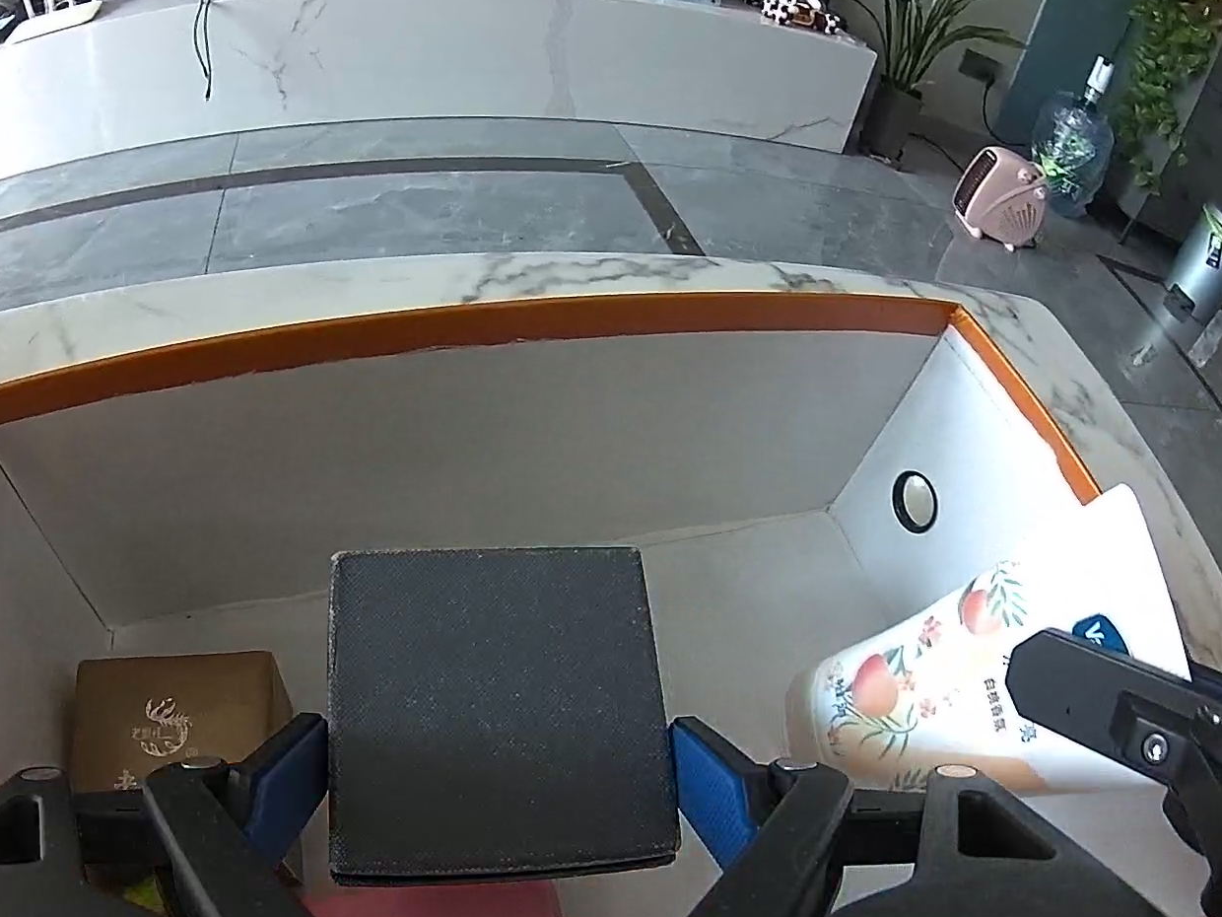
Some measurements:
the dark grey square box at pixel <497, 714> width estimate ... 6.6 cm
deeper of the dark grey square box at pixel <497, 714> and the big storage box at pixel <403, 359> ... The big storage box
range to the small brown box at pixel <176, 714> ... 17.8 cm
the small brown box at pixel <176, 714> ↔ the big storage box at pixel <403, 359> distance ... 10.9 cm
